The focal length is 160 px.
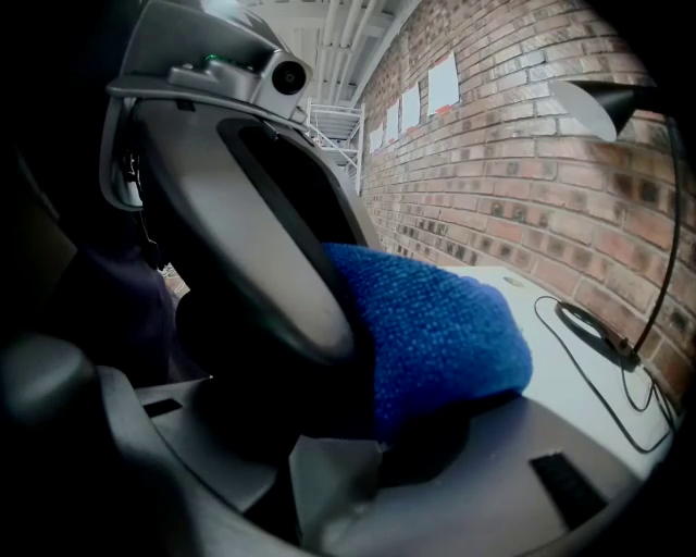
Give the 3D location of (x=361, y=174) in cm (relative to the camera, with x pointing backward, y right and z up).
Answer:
(-162.1, 16.9, 109.8)

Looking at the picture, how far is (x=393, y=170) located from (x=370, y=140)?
0.65m

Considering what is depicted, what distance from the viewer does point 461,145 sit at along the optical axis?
0.44 m

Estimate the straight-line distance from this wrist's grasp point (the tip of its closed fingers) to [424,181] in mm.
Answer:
865

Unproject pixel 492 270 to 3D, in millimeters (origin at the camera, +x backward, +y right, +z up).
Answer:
(-335, 369, 13)

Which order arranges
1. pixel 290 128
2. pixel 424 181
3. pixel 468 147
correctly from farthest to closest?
pixel 424 181
pixel 468 147
pixel 290 128

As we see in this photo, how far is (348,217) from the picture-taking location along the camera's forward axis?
8.6 cm

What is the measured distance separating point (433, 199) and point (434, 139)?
0.28 metres

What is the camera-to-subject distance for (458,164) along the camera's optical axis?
47.8 centimetres

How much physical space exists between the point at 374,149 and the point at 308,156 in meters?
1.54

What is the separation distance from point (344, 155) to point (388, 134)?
2.410 feet

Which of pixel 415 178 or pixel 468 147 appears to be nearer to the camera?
pixel 468 147

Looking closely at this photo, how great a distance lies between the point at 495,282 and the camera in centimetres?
27.1

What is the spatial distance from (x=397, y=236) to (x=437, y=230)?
36.8cm

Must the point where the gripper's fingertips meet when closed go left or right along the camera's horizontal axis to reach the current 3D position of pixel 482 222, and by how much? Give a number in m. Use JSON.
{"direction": "right", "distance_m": 0.448}

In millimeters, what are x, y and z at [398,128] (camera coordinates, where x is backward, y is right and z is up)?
(-815, 335, 934)

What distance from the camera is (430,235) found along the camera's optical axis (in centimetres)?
69.7

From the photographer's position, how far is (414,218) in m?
0.80

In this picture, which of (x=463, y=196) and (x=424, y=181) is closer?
(x=463, y=196)

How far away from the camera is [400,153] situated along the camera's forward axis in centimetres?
84.6

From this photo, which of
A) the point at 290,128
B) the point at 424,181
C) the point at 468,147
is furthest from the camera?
the point at 424,181

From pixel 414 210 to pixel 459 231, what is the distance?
1.059 ft

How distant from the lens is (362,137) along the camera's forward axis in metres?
1.42

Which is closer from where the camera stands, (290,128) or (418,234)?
(290,128)

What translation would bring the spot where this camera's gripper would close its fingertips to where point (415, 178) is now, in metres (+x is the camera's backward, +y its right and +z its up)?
(-0.643, 0.373, 0.558)

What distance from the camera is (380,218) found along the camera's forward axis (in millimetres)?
1255
